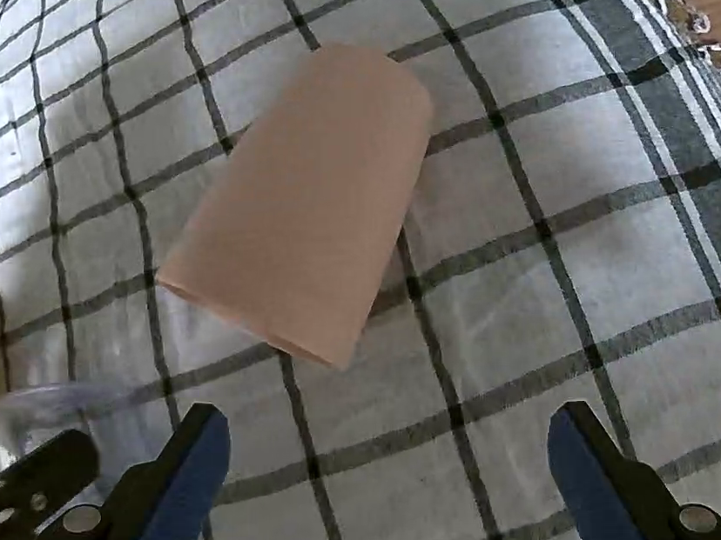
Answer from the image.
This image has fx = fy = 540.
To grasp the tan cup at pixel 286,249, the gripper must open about 6.4 cm.
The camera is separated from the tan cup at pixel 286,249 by 15.7 cm.
